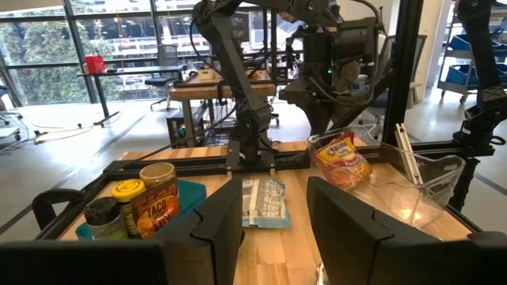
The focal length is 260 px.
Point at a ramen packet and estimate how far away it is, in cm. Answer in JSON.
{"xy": [344, 165], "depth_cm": 51.7}
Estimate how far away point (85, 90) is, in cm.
440.2
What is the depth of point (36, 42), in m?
4.113
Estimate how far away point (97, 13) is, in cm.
395.7
